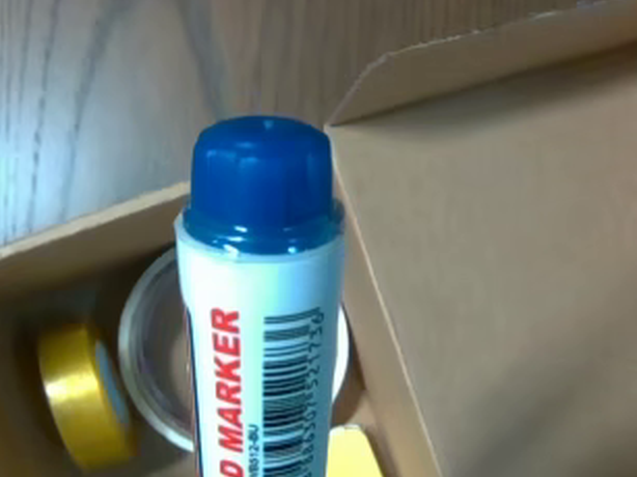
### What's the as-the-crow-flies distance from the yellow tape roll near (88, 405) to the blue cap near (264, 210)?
Approximately 201 mm.

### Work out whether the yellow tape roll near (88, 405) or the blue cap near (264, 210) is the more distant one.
The farther one is the yellow tape roll.

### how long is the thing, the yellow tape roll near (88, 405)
That's around 53 mm.

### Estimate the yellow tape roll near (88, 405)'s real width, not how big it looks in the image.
Best guess: 24 mm.

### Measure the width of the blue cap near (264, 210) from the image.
Approximately 12 mm.

